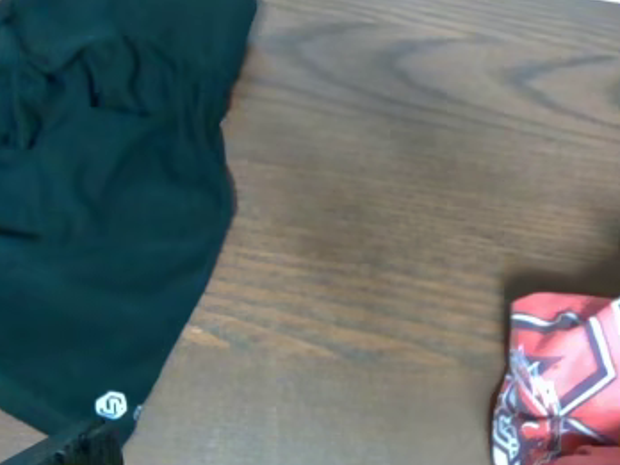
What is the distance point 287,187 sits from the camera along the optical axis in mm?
450

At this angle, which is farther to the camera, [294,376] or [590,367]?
[294,376]

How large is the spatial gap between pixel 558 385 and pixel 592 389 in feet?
0.07

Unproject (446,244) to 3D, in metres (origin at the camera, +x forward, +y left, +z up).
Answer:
(0.432, -0.104, -0.009)

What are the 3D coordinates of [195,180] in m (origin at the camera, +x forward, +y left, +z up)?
(0.441, 0.082, 0.038)

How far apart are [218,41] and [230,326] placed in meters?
0.23

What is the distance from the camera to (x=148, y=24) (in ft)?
1.59

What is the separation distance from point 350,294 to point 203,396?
0.12 m

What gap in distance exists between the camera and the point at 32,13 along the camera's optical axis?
1.592ft

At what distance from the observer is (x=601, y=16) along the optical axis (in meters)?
0.51

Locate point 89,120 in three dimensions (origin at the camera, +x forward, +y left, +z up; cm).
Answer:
(44.8, 15.7, 8.1)

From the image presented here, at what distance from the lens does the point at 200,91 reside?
466 mm

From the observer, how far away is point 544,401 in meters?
0.35

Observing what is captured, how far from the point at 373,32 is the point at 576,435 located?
0.36m

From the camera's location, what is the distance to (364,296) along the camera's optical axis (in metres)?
0.42

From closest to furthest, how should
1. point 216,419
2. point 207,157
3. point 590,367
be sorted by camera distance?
point 590,367 → point 216,419 → point 207,157

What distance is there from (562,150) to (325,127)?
0.20 m

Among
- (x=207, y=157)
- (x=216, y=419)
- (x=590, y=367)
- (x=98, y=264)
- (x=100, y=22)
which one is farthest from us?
(x=100, y=22)

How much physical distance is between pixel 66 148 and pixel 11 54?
0.09 m

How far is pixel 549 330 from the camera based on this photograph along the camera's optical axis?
1.171 feet

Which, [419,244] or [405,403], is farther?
[419,244]

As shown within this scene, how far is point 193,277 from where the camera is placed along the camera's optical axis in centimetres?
42.2

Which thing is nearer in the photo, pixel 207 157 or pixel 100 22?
pixel 207 157
